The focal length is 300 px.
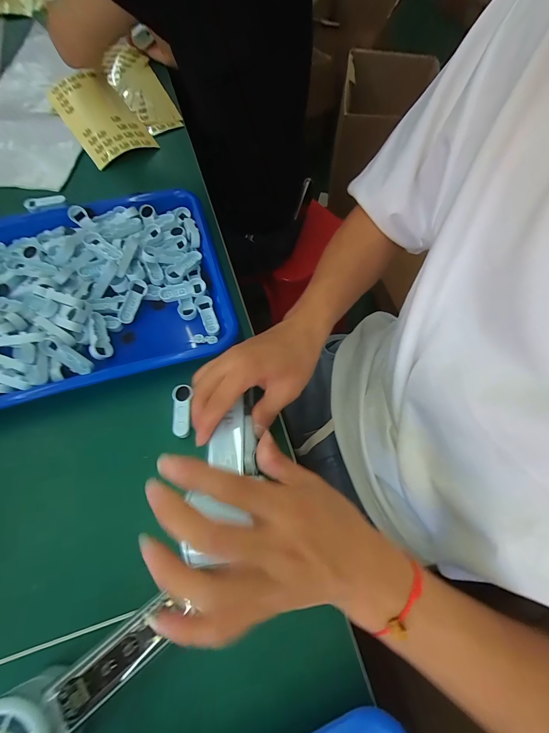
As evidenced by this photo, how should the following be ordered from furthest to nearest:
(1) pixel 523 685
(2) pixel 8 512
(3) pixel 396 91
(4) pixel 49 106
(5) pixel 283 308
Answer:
(3) pixel 396 91 → (5) pixel 283 308 → (4) pixel 49 106 → (2) pixel 8 512 → (1) pixel 523 685

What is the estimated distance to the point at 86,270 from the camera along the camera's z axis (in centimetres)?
32.2

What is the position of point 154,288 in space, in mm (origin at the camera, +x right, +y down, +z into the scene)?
(-138, -90, 344)

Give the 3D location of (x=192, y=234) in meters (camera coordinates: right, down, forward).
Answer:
(-0.098, -0.156, 0.354)

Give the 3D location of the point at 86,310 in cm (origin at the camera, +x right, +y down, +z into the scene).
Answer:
(-20.0, -6.0, 31.8)

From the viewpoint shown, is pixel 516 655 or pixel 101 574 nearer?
pixel 516 655

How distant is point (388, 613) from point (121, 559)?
0.21m

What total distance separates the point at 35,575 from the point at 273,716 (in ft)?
0.68

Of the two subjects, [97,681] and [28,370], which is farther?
[28,370]

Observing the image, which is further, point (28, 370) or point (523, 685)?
point (28, 370)

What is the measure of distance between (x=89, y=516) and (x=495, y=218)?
38.0 centimetres

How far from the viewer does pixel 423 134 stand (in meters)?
0.24

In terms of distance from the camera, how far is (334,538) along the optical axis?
6.71 inches

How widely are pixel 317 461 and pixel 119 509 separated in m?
0.21

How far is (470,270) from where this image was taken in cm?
20.2

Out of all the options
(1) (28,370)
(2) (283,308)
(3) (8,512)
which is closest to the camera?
(3) (8,512)

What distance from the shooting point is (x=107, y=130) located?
0.43m

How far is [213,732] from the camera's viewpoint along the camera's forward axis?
0.692 ft

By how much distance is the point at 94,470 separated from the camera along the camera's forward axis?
10.71 inches

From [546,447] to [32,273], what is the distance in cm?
46.0

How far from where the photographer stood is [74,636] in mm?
224

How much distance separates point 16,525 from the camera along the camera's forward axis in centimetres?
24.1

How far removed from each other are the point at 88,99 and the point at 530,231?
59.1cm
